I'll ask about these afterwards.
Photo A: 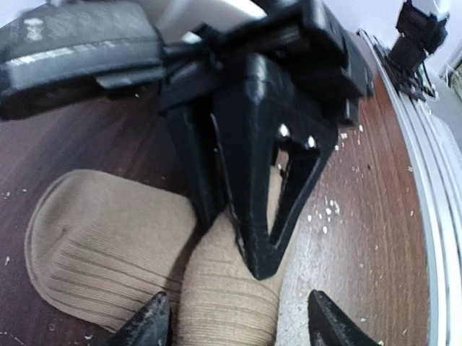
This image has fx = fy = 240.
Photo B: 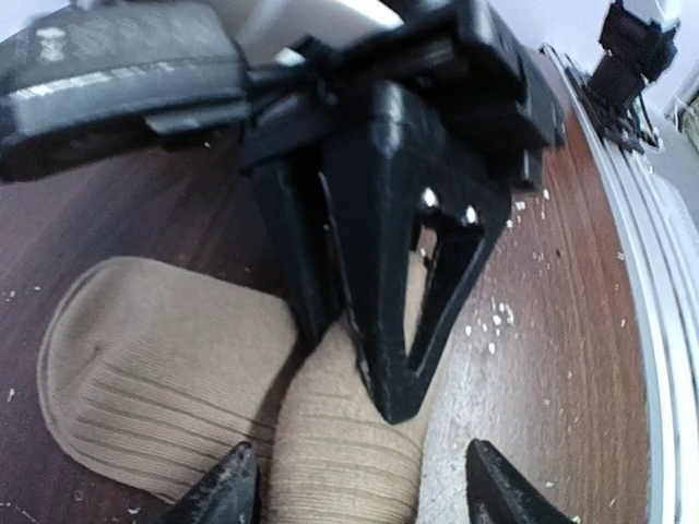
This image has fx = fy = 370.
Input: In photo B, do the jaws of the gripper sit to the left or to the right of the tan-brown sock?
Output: right
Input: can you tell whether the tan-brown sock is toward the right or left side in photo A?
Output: left
